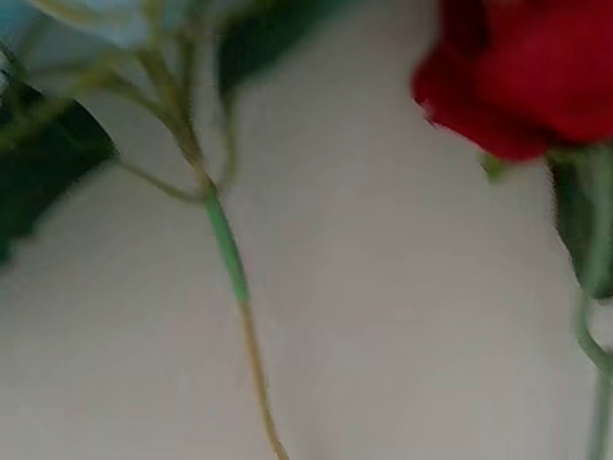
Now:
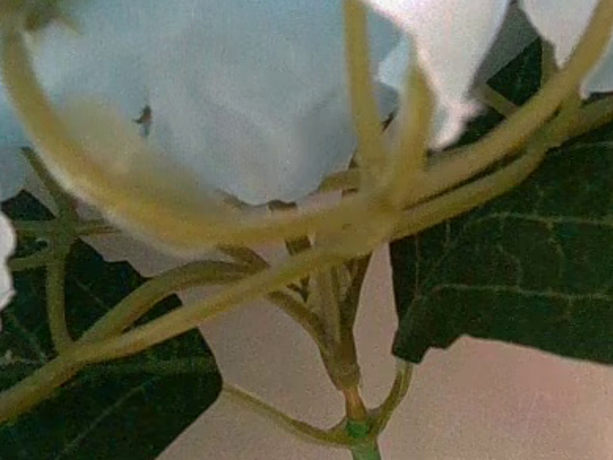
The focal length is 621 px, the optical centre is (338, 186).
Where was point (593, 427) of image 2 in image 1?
[381, 214]
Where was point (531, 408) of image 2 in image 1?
[338, 202]
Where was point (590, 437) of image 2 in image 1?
[380, 220]
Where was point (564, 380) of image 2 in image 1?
[358, 182]
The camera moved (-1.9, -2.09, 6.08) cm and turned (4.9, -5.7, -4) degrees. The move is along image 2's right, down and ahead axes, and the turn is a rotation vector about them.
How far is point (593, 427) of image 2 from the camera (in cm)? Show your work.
Same point in image 1: (381, 214)
Lens distortion: small
Without the rotation = (381, 214) rotated by (-4.9, 5.7, 4) degrees = (440, 273)
Disparity in y = 273 - 427 = -154 px
Pixels from centre = 273 - 186 = 87 px
Depth = (focal length · move down - pixels from centre · move ahead) / disparity = (621 · (-2.09) - 87 · 6.08) / (-154) = (-1297.89 - 528.96) / (-154) = -1826.85 / (-154) = 11.9 cm
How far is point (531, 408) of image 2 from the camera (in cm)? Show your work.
Same point in image 1: (338, 202)
Lens distortion: small
Without the rotation = (338, 202) rotated by (-4.9, 5.7, 4) degrees = (397, 258)
Disparity in y = 258 - 408 = -150 px
Pixels from centre = 258 - 186 = 72 px
Depth = (focal length · move down - pixels from centre · move ahead) / disparity = (621 · (-2.09) - 72 · 6.08) / (-150) = (-1297.89 - 437.76) / (-150) = -1735.65 / (-150) = 11.6 cm
